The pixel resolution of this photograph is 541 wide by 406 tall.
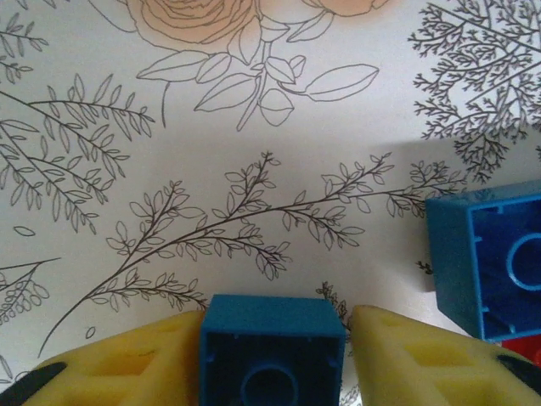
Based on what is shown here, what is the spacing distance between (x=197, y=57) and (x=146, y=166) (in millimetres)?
32

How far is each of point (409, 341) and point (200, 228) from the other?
2.30 inches

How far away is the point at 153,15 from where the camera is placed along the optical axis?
0.087 m

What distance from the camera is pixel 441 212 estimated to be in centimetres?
8.2

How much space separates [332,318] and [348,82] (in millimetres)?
62

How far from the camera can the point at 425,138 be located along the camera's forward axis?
9.1 cm

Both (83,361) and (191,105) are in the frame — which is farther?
(191,105)

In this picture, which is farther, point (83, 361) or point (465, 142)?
point (465, 142)

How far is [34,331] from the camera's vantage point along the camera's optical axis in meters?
0.094

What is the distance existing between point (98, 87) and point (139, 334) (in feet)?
0.210

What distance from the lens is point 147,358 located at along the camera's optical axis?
0.071 m

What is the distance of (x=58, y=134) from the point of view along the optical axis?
89 mm

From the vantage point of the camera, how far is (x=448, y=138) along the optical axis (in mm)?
91

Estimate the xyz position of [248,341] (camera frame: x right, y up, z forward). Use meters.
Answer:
(-0.005, -0.032, 0.075)

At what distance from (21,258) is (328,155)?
90mm

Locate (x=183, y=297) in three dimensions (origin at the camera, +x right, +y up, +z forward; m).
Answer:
(-0.025, -0.027, 0.094)

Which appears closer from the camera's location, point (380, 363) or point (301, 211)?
point (380, 363)

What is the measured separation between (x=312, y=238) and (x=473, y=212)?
0.040 m

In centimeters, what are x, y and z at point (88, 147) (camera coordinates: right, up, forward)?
(-4.9, 1.5, 8.9)

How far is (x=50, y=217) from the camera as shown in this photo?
0.299 ft

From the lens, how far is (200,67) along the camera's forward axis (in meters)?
0.088
